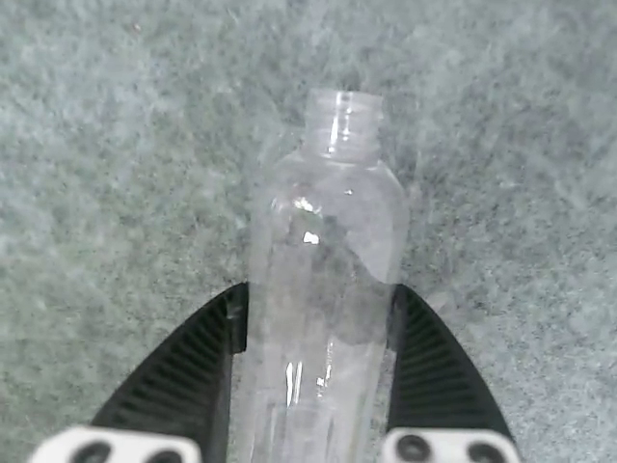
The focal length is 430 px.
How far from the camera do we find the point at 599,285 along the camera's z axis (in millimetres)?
149

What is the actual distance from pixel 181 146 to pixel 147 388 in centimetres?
6.6

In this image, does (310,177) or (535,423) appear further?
(535,423)

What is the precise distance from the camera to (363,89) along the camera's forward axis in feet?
0.398

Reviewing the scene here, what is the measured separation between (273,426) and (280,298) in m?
0.049

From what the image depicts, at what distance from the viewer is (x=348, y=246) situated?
12.9 centimetres

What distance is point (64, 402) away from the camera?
0.154m

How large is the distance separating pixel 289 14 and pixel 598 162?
10.1 cm

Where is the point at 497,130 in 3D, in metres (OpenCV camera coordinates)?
(0.053, -0.030, 0.128)

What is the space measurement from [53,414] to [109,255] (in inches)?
2.69

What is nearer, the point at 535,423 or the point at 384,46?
the point at 384,46

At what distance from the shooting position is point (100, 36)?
11.3 centimetres

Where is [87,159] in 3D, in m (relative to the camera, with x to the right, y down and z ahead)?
(-0.065, -0.021, 0.124)

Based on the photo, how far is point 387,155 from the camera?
0.127 meters

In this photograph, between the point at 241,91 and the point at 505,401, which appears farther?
the point at 505,401

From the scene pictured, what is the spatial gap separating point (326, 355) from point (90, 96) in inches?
4.06

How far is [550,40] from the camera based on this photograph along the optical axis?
11.8 centimetres

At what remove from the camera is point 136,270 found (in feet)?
0.450

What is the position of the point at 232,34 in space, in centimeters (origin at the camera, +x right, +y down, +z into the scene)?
(-2.2, -5.2, 11.4)

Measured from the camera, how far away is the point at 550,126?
0.128m
